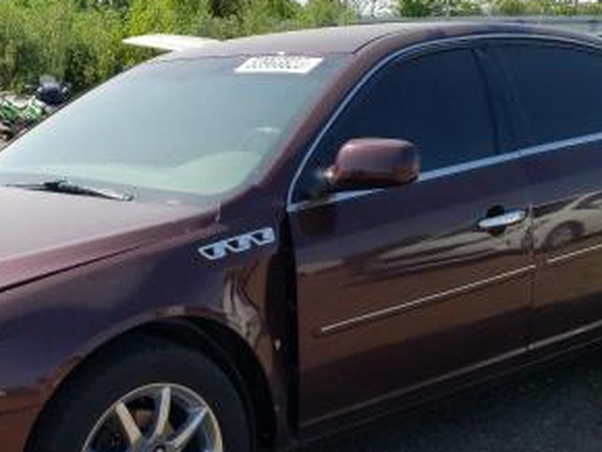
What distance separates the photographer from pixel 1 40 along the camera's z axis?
2939 centimetres

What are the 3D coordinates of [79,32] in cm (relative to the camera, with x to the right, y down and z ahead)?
(-691, -604, 3143)

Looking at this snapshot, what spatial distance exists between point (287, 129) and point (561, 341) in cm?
162

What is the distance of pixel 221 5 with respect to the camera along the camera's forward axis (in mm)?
43062

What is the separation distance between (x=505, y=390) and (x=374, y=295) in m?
1.68

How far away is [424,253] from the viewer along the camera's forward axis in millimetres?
3606

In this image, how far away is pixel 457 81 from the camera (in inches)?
160

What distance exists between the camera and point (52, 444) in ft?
8.45

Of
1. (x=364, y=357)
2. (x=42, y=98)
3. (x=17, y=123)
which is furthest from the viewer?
(x=17, y=123)

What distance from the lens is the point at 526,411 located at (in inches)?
180

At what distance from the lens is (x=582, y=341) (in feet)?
14.5

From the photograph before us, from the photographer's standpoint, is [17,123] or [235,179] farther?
[17,123]

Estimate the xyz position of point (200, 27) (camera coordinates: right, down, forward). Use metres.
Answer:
(-3.62, -6.99, 36.25)

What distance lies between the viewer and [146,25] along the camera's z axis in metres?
35.9

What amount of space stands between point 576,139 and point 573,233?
412 millimetres

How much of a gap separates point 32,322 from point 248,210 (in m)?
0.86

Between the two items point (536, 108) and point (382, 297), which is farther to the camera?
point (536, 108)

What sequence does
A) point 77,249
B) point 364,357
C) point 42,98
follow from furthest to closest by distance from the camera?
point 42,98, point 364,357, point 77,249

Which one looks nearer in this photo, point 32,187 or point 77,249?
point 77,249

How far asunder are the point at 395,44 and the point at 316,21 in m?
37.1

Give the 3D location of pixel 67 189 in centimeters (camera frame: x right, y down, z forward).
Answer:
(-82, -13, 350)

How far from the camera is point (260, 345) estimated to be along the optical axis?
3.14 metres

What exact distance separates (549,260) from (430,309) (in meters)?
0.70
